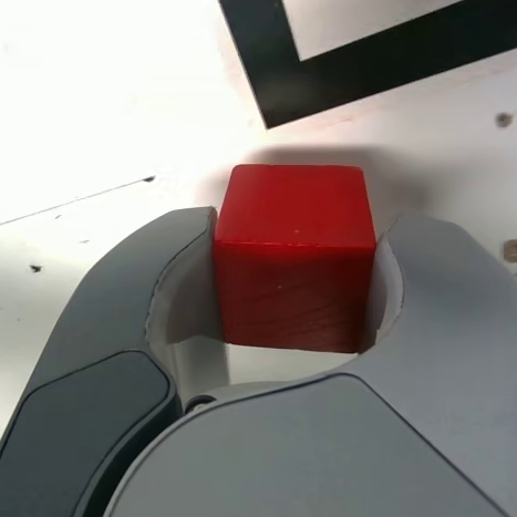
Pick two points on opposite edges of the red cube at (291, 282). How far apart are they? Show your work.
Actual span ≈ 5.5 cm
Endpoints: (288, 348), (298, 165)
Span in pixels = √((298 − 288)² + (348 − 165)²) = 183 px
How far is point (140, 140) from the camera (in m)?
0.166
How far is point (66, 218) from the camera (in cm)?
19.9
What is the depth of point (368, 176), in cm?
15.8
